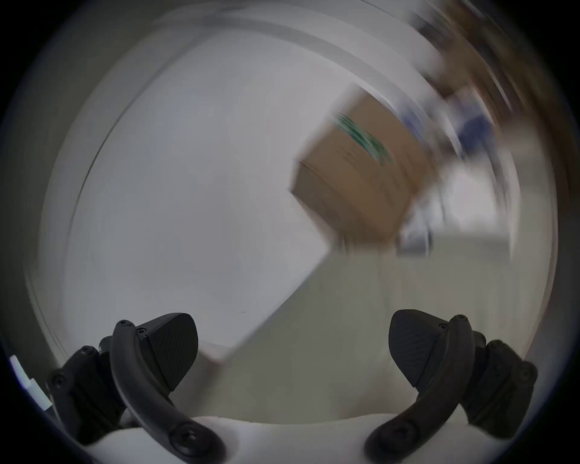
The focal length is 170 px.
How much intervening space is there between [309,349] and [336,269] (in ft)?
1.58

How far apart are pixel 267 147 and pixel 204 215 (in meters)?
0.69

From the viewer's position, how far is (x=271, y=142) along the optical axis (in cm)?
116.9

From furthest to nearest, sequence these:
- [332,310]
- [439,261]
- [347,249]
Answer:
[347,249] > [332,310] > [439,261]

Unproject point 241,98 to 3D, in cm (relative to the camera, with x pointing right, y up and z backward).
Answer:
(-40.4, 111.9, -111.8)

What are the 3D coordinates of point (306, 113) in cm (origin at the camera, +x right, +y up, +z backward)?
(13.5, 95.2, -116.0)

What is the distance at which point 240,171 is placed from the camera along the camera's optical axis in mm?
1175

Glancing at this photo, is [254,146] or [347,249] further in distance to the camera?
[254,146]

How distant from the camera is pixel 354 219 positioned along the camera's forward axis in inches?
29.76

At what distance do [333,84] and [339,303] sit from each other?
5.615 ft

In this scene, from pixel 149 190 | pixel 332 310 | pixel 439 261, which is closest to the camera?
pixel 439 261

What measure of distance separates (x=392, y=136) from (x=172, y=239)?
1589 millimetres

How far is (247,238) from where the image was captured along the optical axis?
3.967 ft

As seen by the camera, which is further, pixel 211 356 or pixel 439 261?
pixel 211 356

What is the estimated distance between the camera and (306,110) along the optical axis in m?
1.16

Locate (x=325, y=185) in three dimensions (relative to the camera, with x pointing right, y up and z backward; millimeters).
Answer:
(147, 193, -688)

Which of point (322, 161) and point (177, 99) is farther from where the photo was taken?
point (177, 99)

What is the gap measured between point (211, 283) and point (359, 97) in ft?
4.93

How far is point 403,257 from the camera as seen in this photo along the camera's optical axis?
0.53 metres

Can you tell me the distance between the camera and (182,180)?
1154 millimetres

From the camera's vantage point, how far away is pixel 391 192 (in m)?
0.61

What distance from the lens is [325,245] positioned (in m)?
1.24

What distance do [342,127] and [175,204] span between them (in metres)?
1.28
